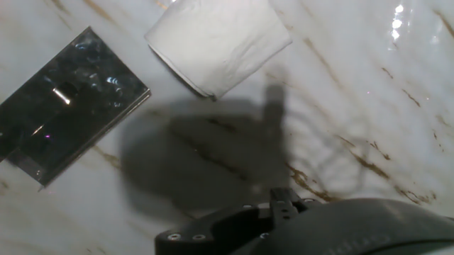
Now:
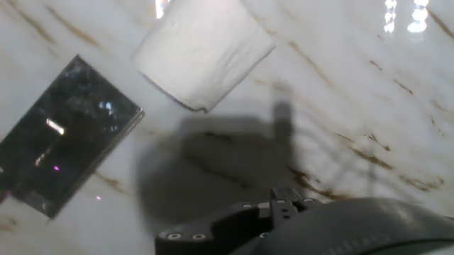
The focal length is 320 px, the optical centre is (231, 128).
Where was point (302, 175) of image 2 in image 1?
[300, 173]
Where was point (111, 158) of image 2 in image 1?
[111, 134]
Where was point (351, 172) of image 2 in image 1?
[348, 176]
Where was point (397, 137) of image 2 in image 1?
[398, 147]
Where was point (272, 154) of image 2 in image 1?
[272, 149]
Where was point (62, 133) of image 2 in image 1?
[67, 103]
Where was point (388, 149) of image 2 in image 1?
[388, 158]
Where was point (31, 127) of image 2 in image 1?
[34, 93]
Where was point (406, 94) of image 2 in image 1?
[412, 106]
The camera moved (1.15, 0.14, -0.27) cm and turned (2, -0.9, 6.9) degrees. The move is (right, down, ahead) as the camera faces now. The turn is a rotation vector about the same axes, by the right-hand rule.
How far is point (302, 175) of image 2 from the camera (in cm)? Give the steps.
Match in image 1: (300, 173)
Lens distortion: small
With the camera's turn undone = (300, 173) rotated by (-2, 0.9, -6.9) degrees = (311, 176)
Parallax in x = 311 - 302 = 9 px, too small to triangulate
Depth by eye: about 44.8 cm
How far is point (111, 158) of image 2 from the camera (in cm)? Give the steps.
Match in image 1: (111, 134)
Lens distortion: small
With the camera's turn undone = (111, 134) rotated by (-2, 0.9, -6.9) degrees = (119, 159)
Parallax in x = 119 - 111 = 8 px, too small to triangulate
Depth by eye: about 40.8 cm
